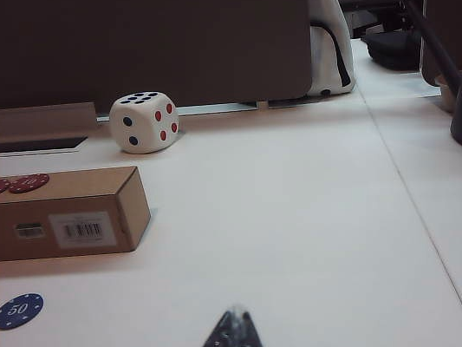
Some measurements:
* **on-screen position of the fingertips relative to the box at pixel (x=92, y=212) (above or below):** below
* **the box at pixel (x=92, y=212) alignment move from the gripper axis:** 0.17m to the left and 0.16m down
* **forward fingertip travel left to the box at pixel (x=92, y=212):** 0.24m
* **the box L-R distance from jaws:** 0.17m to the left
